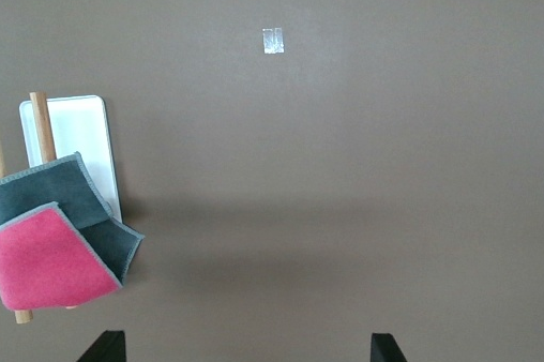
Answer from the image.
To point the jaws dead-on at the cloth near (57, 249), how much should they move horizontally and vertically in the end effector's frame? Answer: 21.9 cm to the left; 3.0 cm down
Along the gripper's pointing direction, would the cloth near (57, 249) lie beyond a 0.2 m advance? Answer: yes
